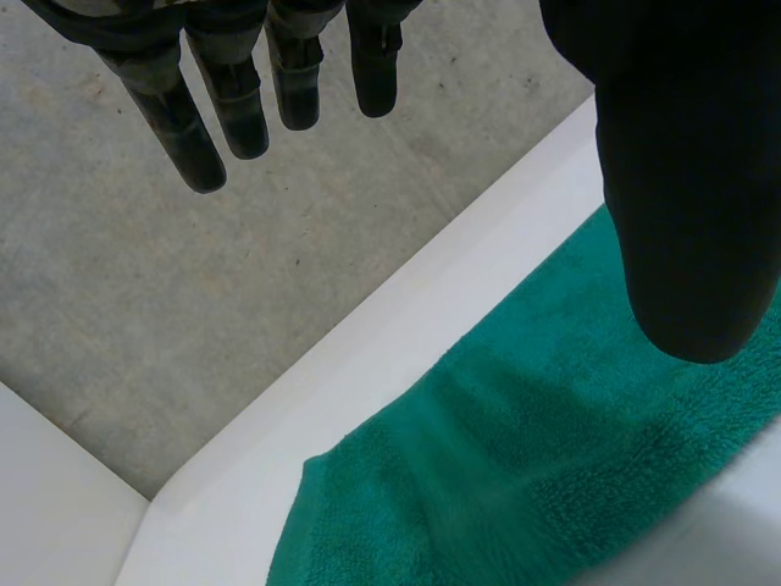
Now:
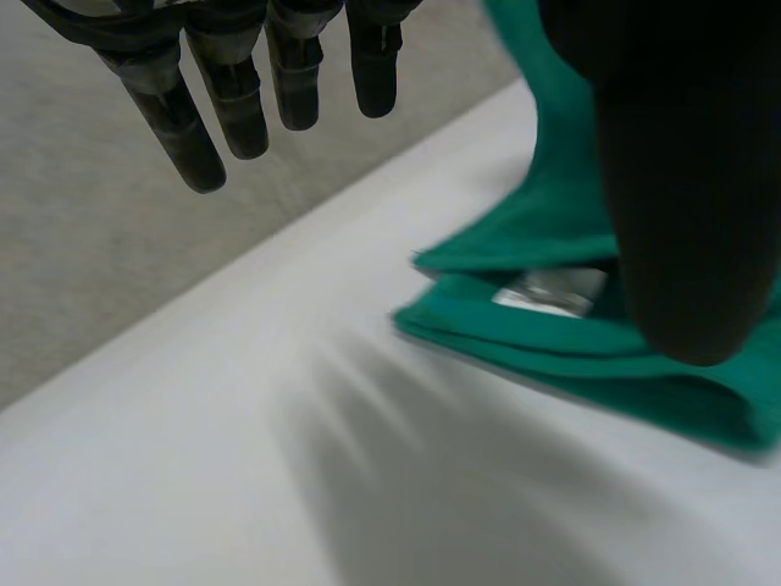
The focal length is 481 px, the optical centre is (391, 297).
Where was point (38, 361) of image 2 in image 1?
[247, 380]
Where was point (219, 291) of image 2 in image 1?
[397, 293]
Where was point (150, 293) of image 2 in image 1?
[331, 307]
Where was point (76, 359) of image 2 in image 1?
[276, 375]
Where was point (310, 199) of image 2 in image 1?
[465, 195]
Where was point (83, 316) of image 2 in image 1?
[278, 335]
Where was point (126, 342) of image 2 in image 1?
[319, 353]
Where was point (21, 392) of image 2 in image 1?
[236, 409]
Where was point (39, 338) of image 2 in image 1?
[246, 359]
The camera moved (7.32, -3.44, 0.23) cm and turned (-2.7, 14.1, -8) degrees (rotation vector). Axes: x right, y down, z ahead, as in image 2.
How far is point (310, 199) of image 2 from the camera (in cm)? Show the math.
Same point in image 1: (465, 195)
Lens distortion: small
Corrected for the turn = (465, 195) rotated by (2.7, -14.1, 8) degrees = (362, 175)
Disparity in x = 362 - 310 = 52 px
Pixels from centre = 362 - 391 = -29 px
Depth = (focal length * move right - pixels from centre * move ahead) / disparity = (481 * 7.32 - (-29) * 0.23) / 52 = (3520.92 - (-6.67)) / 52 = 3527.59 / 52 = 67.8 cm
